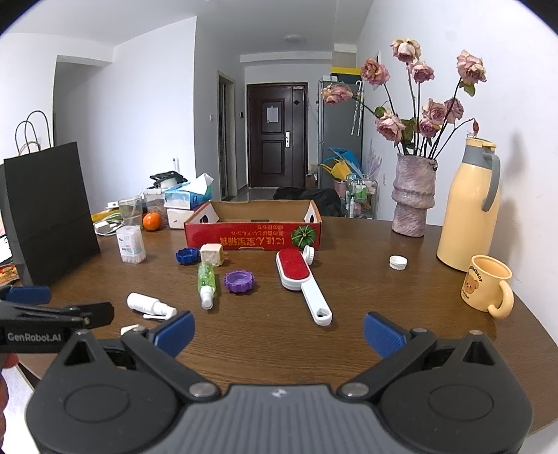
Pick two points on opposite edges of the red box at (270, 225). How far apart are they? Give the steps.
True size ≈ 32.2 cm
Endpoints: (184, 225), (321, 225)
Size in the image = 321 - 184 = 137 px
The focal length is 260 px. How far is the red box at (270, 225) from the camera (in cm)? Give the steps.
Distance from the camera = focal length * true size / size in the image = 260 * 32.2 / 137 = 61.1 cm
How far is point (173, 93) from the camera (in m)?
2.478
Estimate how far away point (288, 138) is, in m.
4.634
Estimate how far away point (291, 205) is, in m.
0.792
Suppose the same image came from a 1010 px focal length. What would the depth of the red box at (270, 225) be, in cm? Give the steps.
Distance from the camera = focal length * true size / size in the image = 1010 * 32.2 / 137 = 237.4 cm
